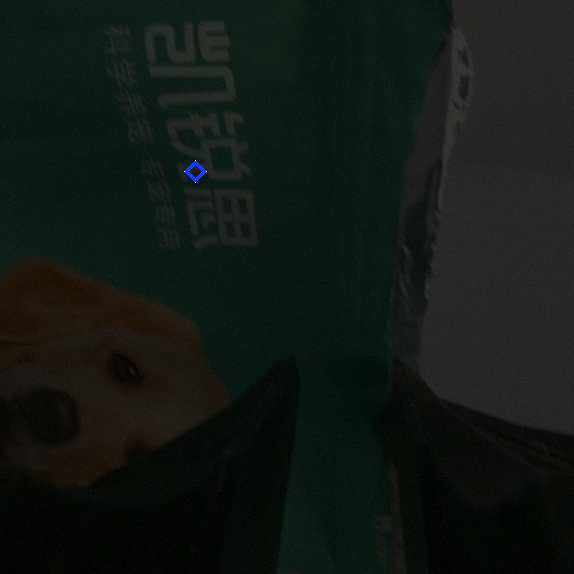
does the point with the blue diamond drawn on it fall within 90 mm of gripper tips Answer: yes
